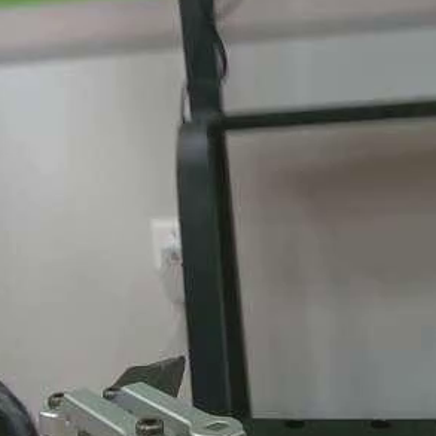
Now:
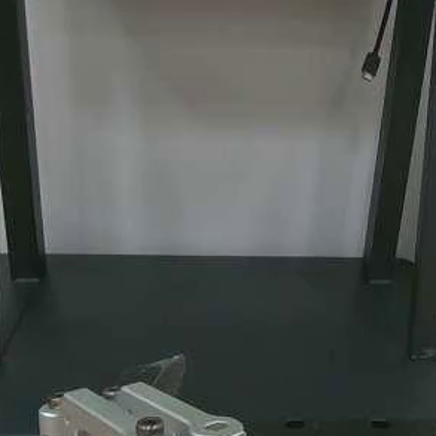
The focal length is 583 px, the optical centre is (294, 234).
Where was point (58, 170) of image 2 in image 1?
[258, 349]
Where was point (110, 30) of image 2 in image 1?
[302, 217]
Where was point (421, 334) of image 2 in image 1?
out of view
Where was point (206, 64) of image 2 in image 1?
[391, 236]
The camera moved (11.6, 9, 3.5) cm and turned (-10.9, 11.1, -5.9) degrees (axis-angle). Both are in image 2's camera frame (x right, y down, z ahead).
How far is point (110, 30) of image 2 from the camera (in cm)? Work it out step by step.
Same point in image 1: (302, 217)
Lens distortion: small
Corrected for the turn = (302, 217) rotated by (10.9, -11.1, 5.9) degrees = (194, 98)
Disparity in x = 194 - 110 = 84 px
Pixels from centre = 194 - 294 = -100 px
Depth = (focal length · move right - pixels from centre · move ahead) / disparity = (583 · 11.6 - (-100) · 3.5) / 84 = (6762.8 - (-350)) / 84 = 7112.8 / 84 = 84.7 cm
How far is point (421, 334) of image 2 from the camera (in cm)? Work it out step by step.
Same point in image 1: out of view, so can't triangulate
Estimated depth ≈ 71.7 cm
